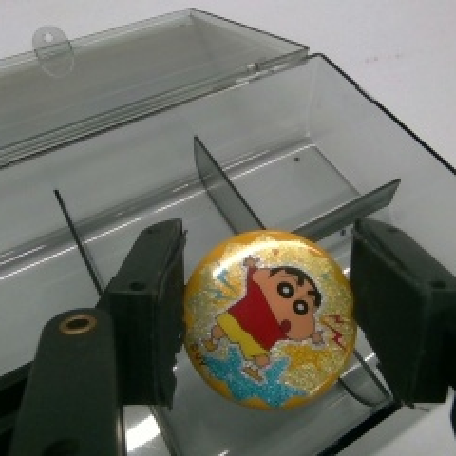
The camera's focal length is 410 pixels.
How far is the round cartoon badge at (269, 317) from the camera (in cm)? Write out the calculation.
Actual span ≈ 3.8 cm
Opposite edges: (269, 230), (269, 407)
Span in pixels = 407 - 230 = 177 px
Depth = focal length · actual span / span in pixels = 410 · 3.8 / 177 = 8.8 cm
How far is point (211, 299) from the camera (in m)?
0.091
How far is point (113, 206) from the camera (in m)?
0.174
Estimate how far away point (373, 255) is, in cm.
8.5
